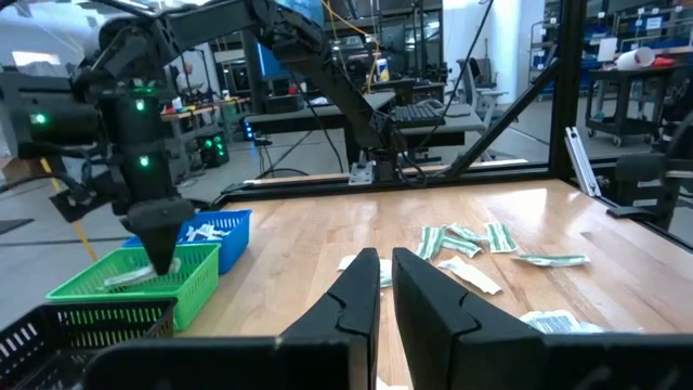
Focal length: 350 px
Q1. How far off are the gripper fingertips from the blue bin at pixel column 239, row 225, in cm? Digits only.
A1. 44.4

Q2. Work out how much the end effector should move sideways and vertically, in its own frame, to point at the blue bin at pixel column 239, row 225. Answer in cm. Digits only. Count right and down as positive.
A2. (-17.4, 15.9)

